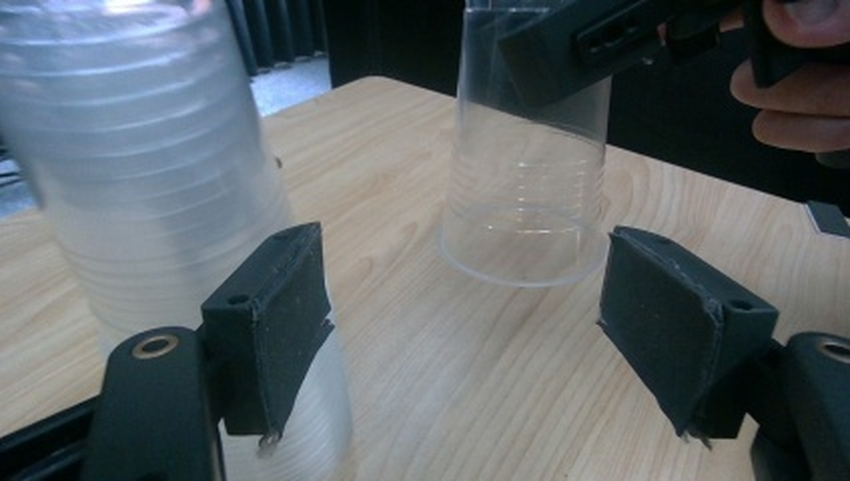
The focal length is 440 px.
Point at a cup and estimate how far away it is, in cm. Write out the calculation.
Location: (520, 235)
Edge pixels: (455, 142), (603, 144)
Apparent span = √((603 - 455)² + (144 - 142)²) = 148 px
Physical span ≈ 5.1 cm
Distance = focal length × physical span / apparent span = 440 × 5.1 / 148 = 15.2 cm
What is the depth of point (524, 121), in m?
0.139
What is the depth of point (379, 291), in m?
0.276
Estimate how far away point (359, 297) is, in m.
0.272
